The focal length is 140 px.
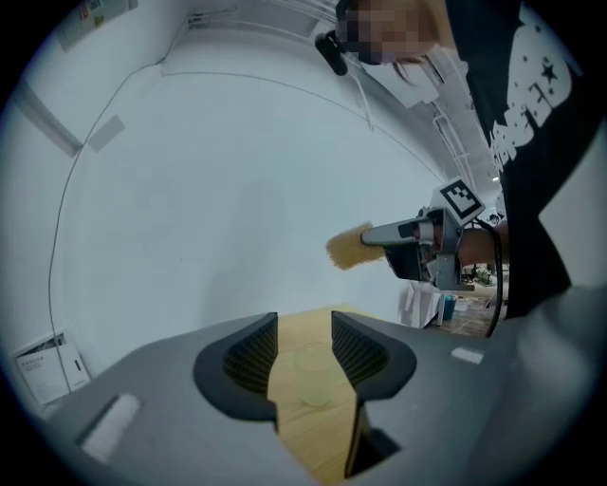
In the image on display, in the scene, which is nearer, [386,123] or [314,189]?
[314,189]

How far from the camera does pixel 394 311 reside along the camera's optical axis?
96.2 cm

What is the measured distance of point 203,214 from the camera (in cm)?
49.1

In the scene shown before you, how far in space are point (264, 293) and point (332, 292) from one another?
13.95 inches

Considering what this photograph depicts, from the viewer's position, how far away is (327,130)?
774 mm

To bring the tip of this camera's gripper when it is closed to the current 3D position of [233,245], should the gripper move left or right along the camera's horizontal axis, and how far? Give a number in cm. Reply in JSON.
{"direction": "left", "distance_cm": 28.9}

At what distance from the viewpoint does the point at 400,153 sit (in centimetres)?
115.7

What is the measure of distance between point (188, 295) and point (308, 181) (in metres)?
0.740

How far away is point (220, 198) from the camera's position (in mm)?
522

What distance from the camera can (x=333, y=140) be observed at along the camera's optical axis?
2.580ft

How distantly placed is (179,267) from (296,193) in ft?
1.940

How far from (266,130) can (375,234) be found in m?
0.754

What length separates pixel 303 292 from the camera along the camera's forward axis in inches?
25.68

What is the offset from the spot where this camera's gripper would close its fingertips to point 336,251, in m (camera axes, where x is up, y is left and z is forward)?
(0.035, -0.051, 0.150)

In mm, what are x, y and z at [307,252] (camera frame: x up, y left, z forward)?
(-55, -17, 671)

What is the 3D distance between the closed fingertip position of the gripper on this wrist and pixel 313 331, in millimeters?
451

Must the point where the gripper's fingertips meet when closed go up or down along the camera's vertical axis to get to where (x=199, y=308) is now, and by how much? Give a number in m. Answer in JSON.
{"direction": "down", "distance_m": 0.212}

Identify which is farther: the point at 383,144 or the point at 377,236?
the point at 383,144

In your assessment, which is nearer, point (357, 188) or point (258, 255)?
point (258, 255)

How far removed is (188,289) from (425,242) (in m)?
0.703

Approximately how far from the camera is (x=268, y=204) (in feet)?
1.987

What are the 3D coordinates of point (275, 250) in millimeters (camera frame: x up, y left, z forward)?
(-38, 124, 609)

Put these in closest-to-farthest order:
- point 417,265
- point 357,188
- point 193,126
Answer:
1. point 417,265
2. point 193,126
3. point 357,188

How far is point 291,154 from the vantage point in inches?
26.17

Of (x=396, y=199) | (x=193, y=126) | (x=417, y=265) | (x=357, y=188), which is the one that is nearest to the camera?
(x=417, y=265)

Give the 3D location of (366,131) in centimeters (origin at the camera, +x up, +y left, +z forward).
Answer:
(90.3, -51.2, 94.5)

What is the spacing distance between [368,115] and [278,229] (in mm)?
1358
